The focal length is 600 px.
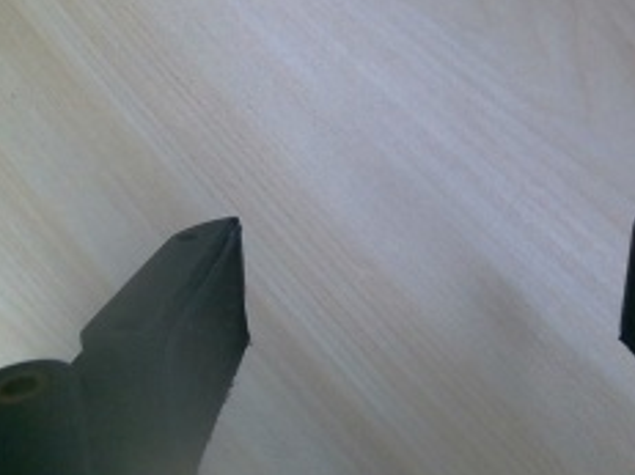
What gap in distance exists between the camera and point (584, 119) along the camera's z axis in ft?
0.510

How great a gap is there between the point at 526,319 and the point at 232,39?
11.4cm

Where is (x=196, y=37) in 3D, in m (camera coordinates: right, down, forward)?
(-0.035, -0.059, 0.177)

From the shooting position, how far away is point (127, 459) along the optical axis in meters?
0.074

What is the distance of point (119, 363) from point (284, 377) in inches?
3.76

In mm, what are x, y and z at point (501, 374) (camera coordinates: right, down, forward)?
(48, 36, 152)

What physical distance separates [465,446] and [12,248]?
0.448ft

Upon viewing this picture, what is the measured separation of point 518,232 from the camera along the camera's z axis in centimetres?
15.5

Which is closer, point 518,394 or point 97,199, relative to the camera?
point 518,394

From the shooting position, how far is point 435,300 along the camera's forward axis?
0.157 meters

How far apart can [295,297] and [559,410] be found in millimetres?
75

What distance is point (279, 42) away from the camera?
0.566 feet

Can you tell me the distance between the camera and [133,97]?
0.583 feet

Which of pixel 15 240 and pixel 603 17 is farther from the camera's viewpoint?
pixel 15 240

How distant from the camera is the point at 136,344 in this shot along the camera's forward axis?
2.76 inches

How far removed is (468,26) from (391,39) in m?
0.022

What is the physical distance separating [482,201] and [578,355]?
0.047 meters

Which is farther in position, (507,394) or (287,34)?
(287,34)

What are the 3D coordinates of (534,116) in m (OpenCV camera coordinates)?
(0.060, -0.033, 0.158)

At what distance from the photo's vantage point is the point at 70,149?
17.9 centimetres

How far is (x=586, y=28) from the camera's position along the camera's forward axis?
6.24 inches
